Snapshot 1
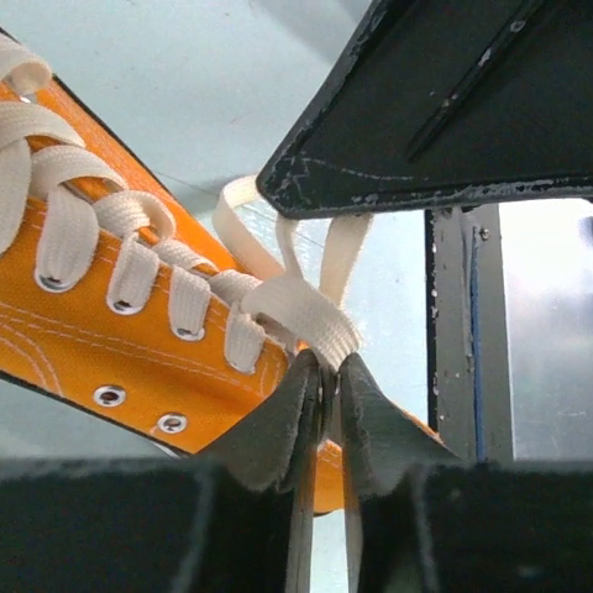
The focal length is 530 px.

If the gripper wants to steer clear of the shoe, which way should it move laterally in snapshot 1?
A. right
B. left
A
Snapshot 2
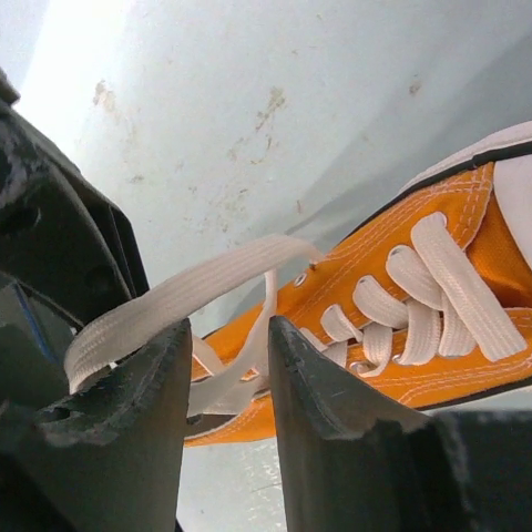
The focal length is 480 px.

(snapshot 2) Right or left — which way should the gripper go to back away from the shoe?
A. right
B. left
B
